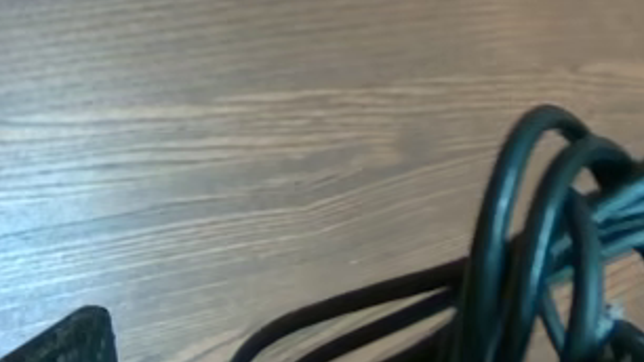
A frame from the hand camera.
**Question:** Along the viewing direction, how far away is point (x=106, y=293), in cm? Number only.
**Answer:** 43.7

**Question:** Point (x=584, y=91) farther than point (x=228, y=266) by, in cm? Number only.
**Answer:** 25.8

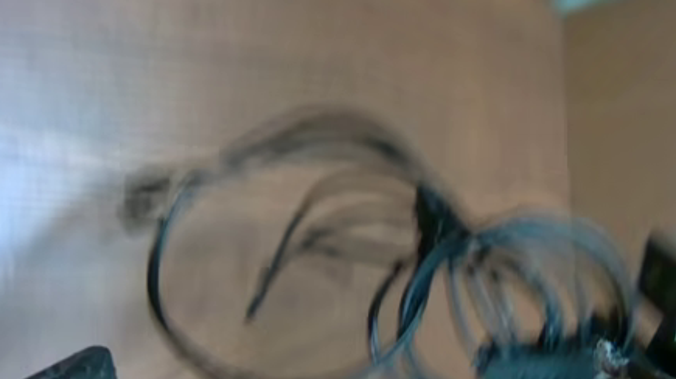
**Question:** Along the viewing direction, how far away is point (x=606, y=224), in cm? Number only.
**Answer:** 89.2

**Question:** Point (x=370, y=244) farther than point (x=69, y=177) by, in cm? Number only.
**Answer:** 19.7

